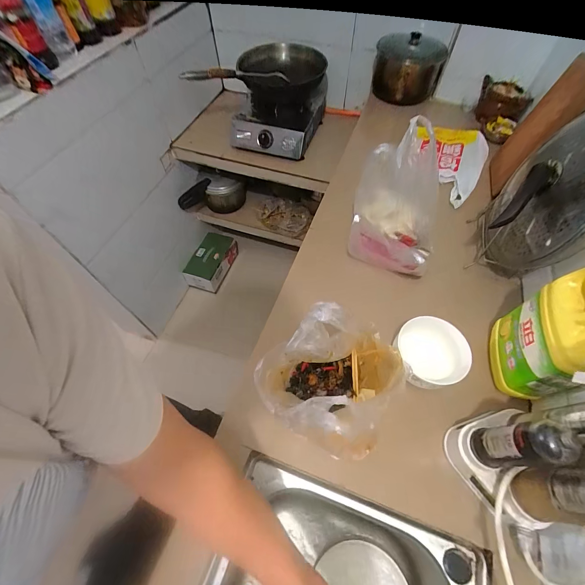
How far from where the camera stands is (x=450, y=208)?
76.9 centimetres

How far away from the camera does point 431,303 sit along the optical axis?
689 millimetres

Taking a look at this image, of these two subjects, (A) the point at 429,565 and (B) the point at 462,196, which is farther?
(B) the point at 462,196

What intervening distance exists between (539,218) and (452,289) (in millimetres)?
203

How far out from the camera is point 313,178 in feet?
3.605

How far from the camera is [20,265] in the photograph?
0.152 meters

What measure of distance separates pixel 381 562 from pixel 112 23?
1.520 meters

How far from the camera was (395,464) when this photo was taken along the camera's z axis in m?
0.585

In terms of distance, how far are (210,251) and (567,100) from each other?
141.6cm

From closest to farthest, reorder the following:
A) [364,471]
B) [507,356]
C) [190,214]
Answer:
[507,356] → [364,471] → [190,214]

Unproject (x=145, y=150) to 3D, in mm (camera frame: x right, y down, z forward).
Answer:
(-558, -538, 1109)

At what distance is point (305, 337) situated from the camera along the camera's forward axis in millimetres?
405

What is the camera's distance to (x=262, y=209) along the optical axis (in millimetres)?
1386

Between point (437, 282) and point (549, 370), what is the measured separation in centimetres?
28.7

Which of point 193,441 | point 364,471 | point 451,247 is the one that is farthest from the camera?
point 451,247

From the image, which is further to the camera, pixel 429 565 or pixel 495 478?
pixel 429 565

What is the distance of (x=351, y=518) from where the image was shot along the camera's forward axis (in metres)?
0.578

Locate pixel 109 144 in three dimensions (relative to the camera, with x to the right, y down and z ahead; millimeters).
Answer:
(-646, -522, 1033)

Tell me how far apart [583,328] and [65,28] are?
1.304m

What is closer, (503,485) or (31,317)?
(31,317)

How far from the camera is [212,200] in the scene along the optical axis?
4.609 ft

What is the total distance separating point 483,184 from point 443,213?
4.54 inches

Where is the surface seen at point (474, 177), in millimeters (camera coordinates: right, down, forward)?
(471, -296, 755)
